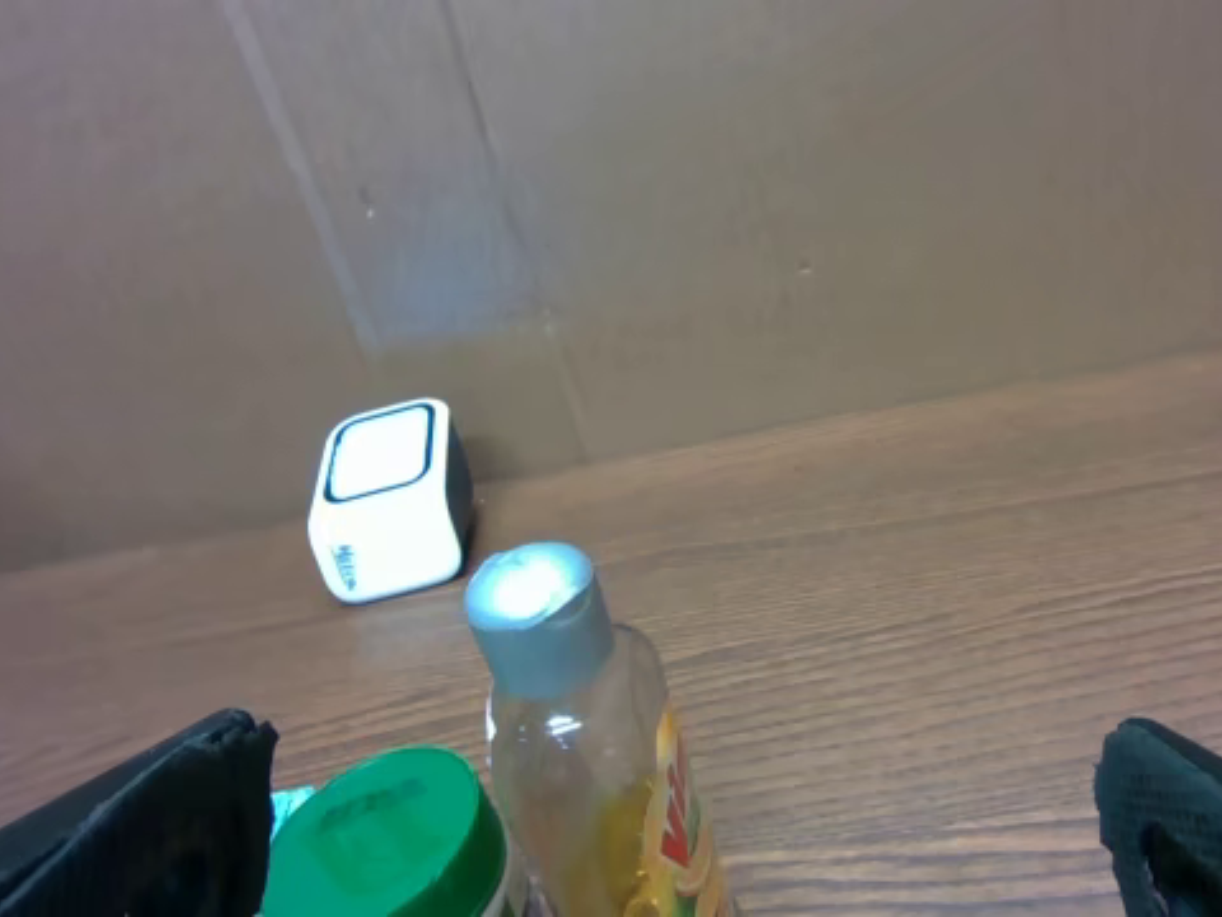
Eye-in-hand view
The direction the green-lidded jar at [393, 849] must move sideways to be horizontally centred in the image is right.
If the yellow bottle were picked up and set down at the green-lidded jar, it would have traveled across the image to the left.
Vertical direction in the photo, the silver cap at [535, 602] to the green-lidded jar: down.
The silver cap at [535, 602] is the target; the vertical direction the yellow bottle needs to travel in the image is up.
